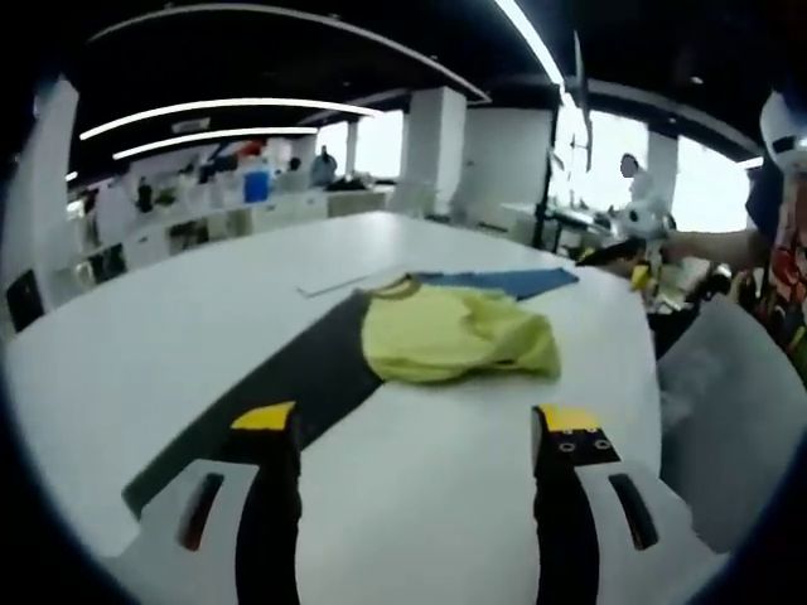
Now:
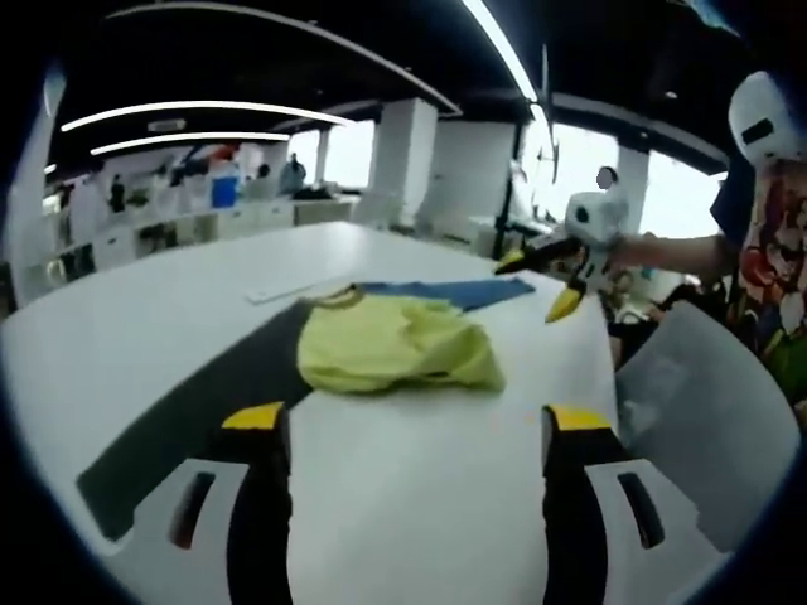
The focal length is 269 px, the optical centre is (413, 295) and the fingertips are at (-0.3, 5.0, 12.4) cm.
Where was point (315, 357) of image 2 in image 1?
[382, 348]
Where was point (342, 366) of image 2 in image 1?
[411, 356]
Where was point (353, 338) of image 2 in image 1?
[417, 328]
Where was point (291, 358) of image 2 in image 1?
[357, 350]
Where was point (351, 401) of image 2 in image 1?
[423, 391]
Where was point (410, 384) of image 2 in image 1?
[482, 372]
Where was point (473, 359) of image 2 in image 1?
[536, 347]
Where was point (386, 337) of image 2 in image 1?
[450, 326]
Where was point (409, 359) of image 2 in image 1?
[479, 348]
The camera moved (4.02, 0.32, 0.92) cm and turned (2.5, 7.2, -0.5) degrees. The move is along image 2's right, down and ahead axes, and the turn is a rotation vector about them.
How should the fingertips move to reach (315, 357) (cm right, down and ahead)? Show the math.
Match in image 1: (382, 348)
Lens distortion: too large to triangulate
Estimated depth ~ 30.2 cm
Right of the camera ~ -11.7 cm
Down from the camera ~ 7.4 cm
From the fingertips = (right, down, depth) - fingertips = (-11.7, 7.4, 30.2) - (-0.3, 5.0, 12.4) = (-11.4, 2.4, 17.8) cm
Would closing now pinch that exact spot? no
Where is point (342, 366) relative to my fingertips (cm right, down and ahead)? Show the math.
Match in image 1: (411, 356)
Lens distortion: too large to triangulate
Estimated depth ~ 28.1 cm
Right of the camera ~ -7.8 cm
Down from the camera ~ 7.7 cm
From the fingertips = (right, down, depth) - fingertips = (-7.8, 7.7, 28.1) - (-0.3, 5.0, 12.4) = (-7.5, 2.7, 15.7) cm
Would closing now pinch that exact spot? no
